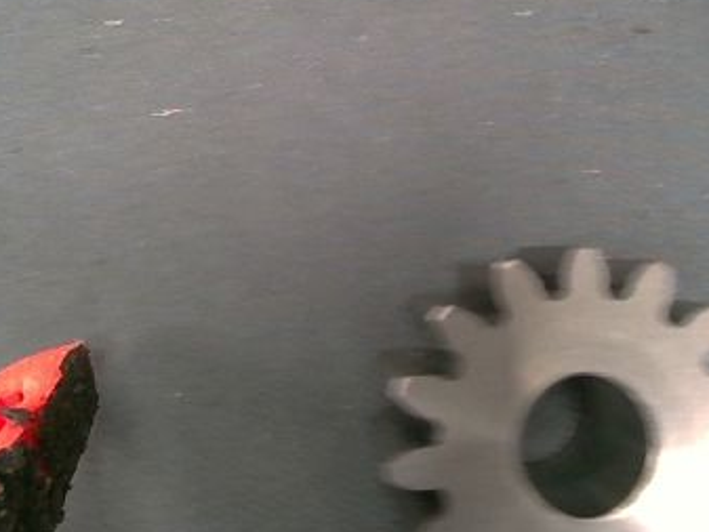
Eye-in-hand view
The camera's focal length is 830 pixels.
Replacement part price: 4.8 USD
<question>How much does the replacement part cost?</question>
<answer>The replacement part costs 4.8 USD.</answer>
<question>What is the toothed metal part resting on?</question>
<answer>It is resting on a flat, dark grey surface.</answer>
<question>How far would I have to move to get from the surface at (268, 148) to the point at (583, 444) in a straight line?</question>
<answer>I get 0.057 m.</answer>
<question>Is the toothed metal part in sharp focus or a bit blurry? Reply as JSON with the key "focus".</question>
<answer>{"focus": "a bit blurry"}</answer>
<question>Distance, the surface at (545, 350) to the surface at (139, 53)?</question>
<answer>It comes to 0.066 m.</answer>
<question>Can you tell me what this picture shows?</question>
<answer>It shows a silver metal gear with a round hole in its centre on a scuffed grey surface, with part of a red and black object at the left edge.</answer>
